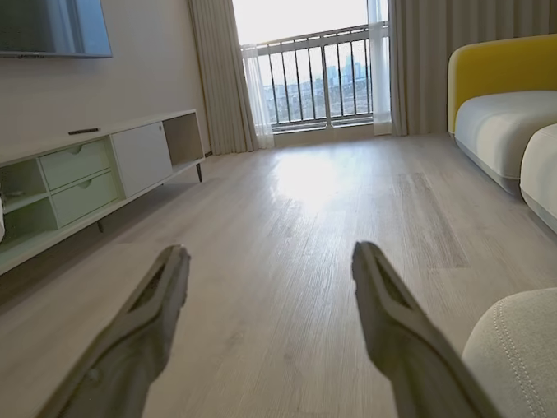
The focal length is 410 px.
Input: Is the spot at pixel (339, 31) or the spot at pixel (309, 204) the nearer one?
Output: spot at pixel (309, 204)
Input: Tell me how far into the scene the spot at pixel (44, 287) sits, measured from the camera. Report lengths in meters. Number only.
Output: 1.51
Input: So is the spot at pixel (3, 84) further from the camera than 1 m, would you say? Reply YES or NO.
Output: YES
Input: How far does the camera sit from the spot at pixel (53, 204) in meters? Number only.
Output: 1.50
Input: Which is the more distant of the spot at pixel (62, 140) and the spot at pixel (457, 4)?
Output: spot at pixel (457, 4)
